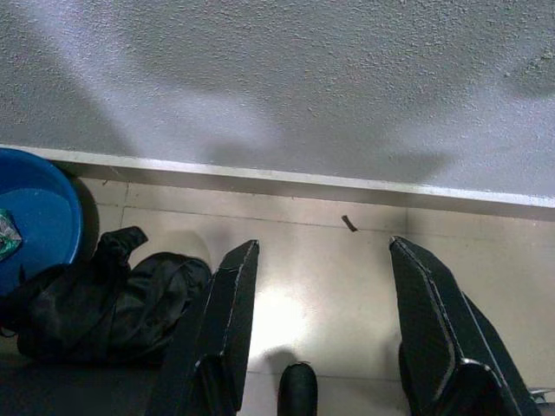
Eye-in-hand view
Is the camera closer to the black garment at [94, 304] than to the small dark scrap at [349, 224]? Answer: Yes
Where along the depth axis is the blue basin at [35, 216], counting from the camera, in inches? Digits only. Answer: 27.0
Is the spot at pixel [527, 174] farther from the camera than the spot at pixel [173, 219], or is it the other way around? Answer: spot at pixel [173, 219]
